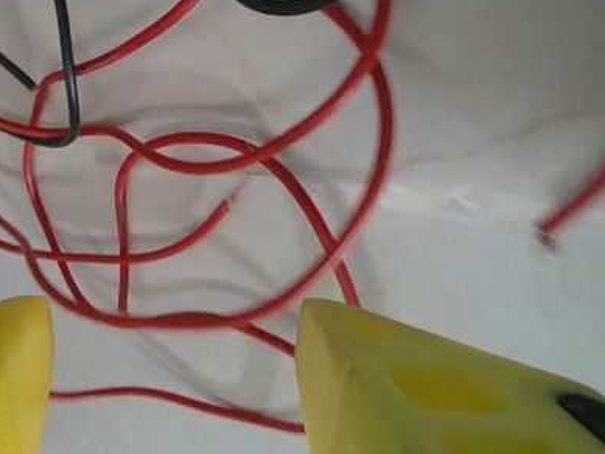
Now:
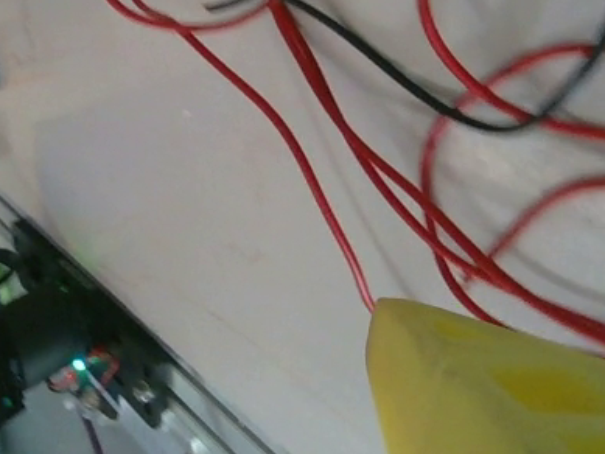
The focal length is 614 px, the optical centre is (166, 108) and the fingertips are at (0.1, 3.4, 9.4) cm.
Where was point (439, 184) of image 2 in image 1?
[45, 193]
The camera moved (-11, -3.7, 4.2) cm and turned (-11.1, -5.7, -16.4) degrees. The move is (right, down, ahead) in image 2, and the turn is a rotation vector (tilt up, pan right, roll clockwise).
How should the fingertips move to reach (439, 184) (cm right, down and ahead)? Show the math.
Same point in image 1: (45, 193)
Lens distortion: small
Corrected for the turn = (45, 193) rotated by (11.1, 5.7, 16.4) degrees = (105, 46)
Shift in x = 105 - 439 = -334 px
Pixels from centre = 105 - 166 = -61 px
Depth = (focal length × move right - pixels from centre × move ahead) / shift = (614 × (-11) - (-61) × 4.2) / (-334) = (-6754 - (-256.2)) / (-334) = -6497.8 / (-334) = 19.5 cm
Right of the camera = (x - centre x) × depth / focal length = (439 - 166) × 19.5 / 614 = 8.7 cm
Down from the camera = (y - centre y) × depth / focal length = (184 - 108) × 19.5 / 614 = 2.4 cm
From the fingertips = (right, down, depth) - fingertips = (8.7, 2.4, 19.5) - (0.1, 3.4, 9.4) = (8.6, -1.0, 10.1) cm
If I closed now, would that point be between the fingertips? no
